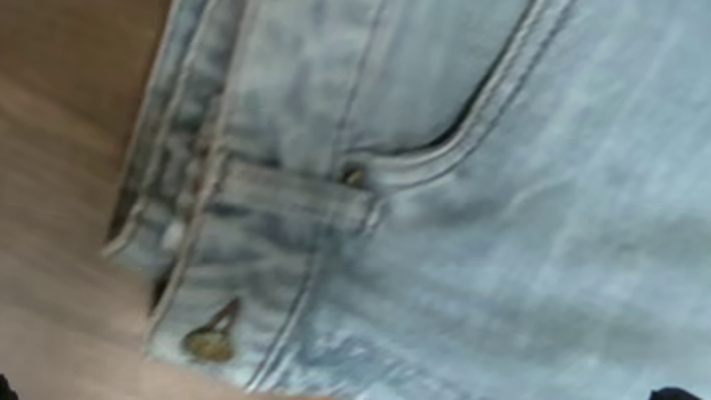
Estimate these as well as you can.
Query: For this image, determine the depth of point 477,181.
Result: 9.6 inches
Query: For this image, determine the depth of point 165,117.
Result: 8.6 inches
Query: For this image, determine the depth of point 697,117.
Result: 9.8 inches
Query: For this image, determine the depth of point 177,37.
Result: 8.3 inches
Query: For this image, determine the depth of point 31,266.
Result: 9.0 inches
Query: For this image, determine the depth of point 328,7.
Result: 8.5 inches
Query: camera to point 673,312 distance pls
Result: 10.9 inches
